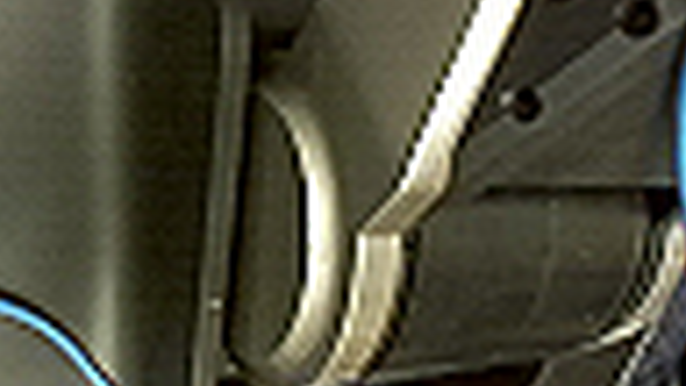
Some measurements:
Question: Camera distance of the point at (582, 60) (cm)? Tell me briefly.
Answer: It's roughly 16.0 centimetres from the lens.

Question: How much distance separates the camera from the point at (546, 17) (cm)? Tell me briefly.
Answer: Somewhere near 16.7 centimetres.

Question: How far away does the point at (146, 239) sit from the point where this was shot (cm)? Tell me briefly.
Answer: 23.8 centimetres, roughly.

